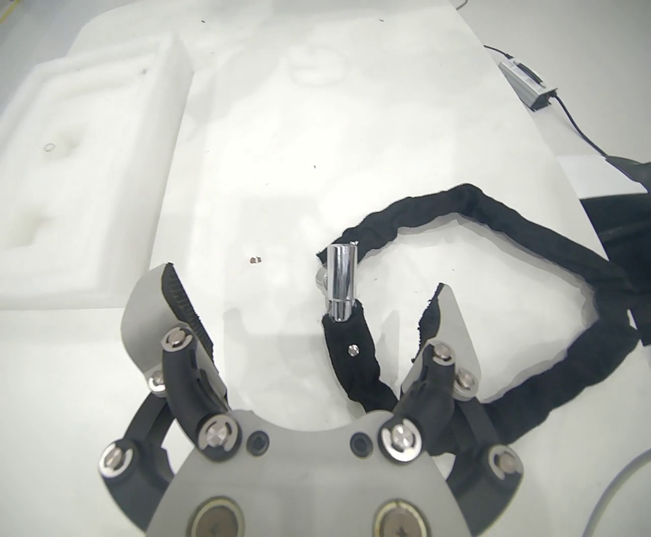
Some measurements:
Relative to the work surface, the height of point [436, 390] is 10 cm.
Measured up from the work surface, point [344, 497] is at 12 cm.
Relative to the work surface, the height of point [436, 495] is 12 cm.
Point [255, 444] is 11 cm above the work surface.
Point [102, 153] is 3 cm above the work surface.
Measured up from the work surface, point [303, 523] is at 12 cm.
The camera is 18 cm above the work surface.
